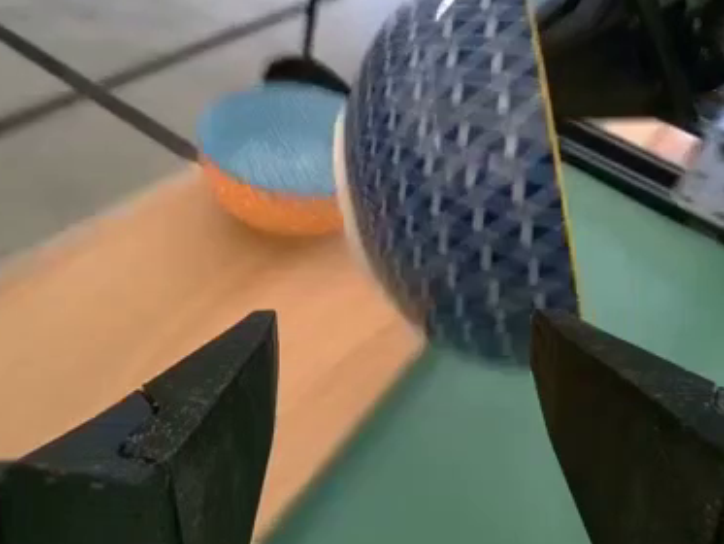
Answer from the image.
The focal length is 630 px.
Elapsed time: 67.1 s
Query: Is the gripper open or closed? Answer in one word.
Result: Open
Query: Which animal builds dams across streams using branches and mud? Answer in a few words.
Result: The beaver
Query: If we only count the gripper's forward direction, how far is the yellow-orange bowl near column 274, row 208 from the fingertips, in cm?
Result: About 25.3 cm.
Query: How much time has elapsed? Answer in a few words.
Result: 67.1 s
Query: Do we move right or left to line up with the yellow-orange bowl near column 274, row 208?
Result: Left.
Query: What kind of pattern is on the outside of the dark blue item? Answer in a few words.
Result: A repeating geometric pattern
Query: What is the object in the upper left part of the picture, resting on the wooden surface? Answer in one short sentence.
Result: It is a bowl.
